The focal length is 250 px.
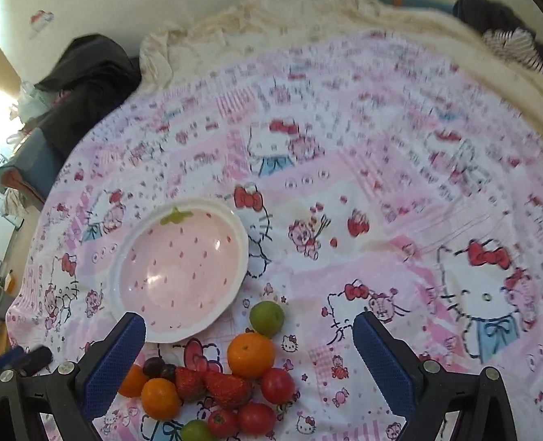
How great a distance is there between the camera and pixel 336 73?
49.0 cm

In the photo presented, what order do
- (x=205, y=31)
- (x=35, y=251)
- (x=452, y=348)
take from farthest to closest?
(x=205, y=31), (x=35, y=251), (x=452, y=348)

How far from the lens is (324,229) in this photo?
0.28m

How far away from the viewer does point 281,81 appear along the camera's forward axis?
0.50 meters

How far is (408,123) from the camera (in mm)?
336

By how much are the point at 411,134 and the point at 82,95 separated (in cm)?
107.9

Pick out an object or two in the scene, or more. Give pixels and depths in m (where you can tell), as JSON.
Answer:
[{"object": "pink cartoon-print cloth", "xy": [382, 200], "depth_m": 0.268}, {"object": "pink strawberry-patterned bowl", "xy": [178, 269], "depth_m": 0.299}, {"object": "cream blanket", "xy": [300, 13]}]

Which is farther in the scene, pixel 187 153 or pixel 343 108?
pixel 187 153

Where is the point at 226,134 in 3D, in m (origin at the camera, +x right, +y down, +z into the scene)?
(-0.078, -0.157, 0.431)

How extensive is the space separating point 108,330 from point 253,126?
390mm

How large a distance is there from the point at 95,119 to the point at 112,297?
2.781 ft

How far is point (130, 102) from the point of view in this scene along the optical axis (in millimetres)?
670

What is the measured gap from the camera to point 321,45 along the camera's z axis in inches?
26.68

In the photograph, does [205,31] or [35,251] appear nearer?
[35,251]

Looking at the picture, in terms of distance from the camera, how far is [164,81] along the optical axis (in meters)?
0.86

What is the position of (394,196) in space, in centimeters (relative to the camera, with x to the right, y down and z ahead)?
(14.3, -3.0, 26.5)

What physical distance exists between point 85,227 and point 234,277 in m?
0.31

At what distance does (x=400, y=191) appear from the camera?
0.875 ft
